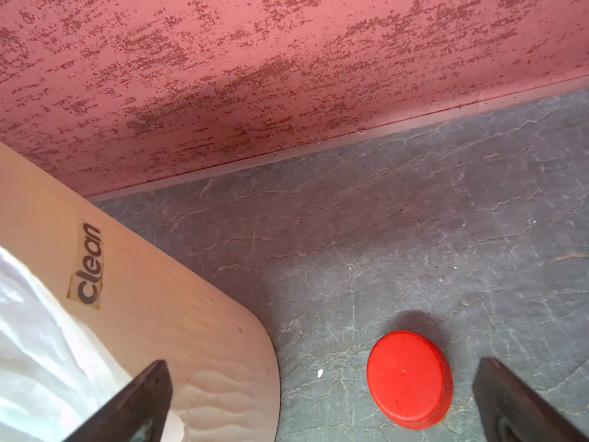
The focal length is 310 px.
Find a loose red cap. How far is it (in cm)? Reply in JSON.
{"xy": [408, 379], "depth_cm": 25.8}
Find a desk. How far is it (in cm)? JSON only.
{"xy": [555, 218], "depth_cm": 30.1}
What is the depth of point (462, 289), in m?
0.30
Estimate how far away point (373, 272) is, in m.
0.34
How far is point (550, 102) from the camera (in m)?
0.36
